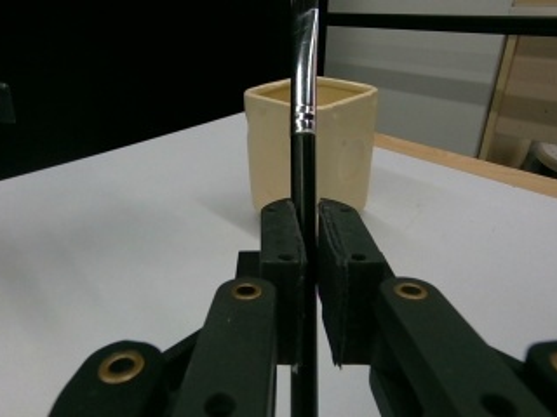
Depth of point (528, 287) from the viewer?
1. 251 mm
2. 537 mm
1
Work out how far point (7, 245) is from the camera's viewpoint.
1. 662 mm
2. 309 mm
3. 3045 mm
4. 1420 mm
2
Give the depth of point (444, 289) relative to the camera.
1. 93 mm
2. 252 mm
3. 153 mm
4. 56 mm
2
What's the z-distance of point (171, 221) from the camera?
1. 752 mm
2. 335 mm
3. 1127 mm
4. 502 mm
2
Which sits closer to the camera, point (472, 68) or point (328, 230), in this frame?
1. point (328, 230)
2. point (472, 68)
1
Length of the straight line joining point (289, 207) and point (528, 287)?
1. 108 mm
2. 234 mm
2
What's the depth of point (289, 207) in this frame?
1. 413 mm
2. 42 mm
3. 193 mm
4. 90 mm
4
